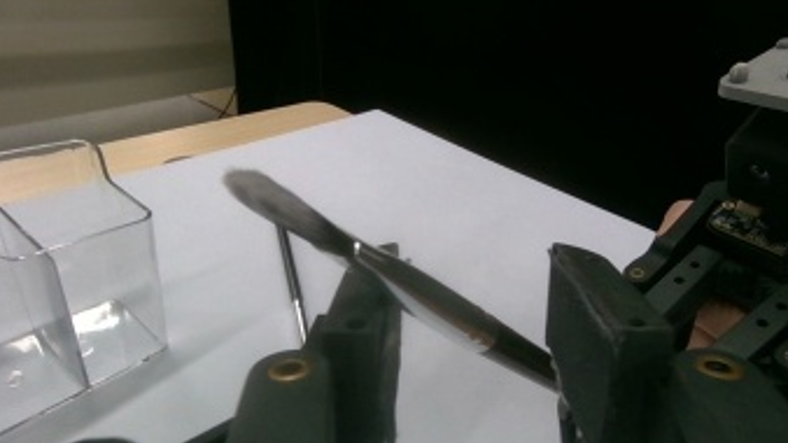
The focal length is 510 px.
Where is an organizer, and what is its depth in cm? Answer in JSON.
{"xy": [47, 287], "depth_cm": 20.3}
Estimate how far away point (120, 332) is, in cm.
24.3
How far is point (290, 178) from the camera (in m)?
0.454
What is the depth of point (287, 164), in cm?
47.5
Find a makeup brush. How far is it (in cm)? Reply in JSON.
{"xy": [427, 299], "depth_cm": 8.1}
